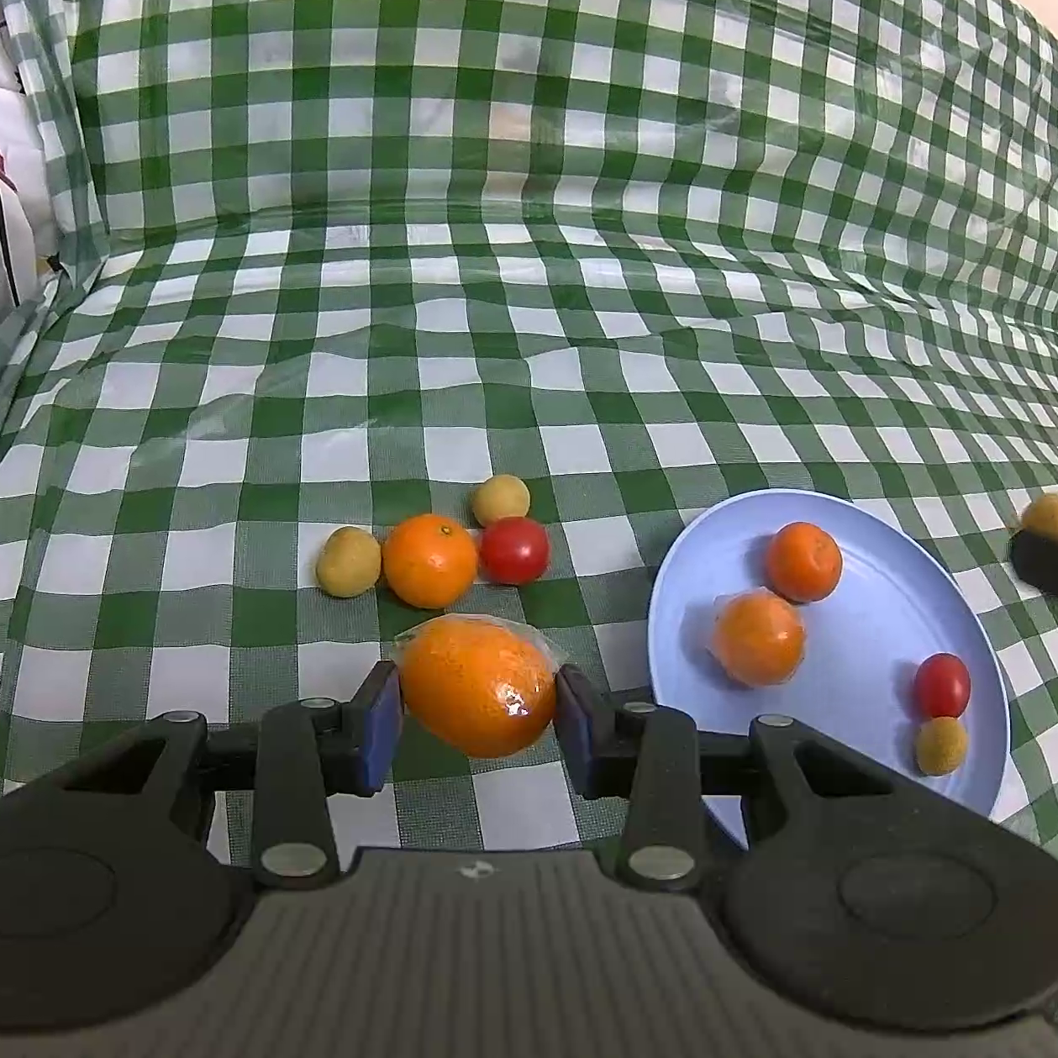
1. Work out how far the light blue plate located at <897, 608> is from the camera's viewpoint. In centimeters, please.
26.6
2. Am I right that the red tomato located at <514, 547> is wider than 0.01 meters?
yes
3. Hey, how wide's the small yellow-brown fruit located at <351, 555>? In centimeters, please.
2.5
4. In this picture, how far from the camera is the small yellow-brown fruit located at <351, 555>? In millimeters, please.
241
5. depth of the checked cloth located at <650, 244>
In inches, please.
18.1
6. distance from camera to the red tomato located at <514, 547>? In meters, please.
0.255
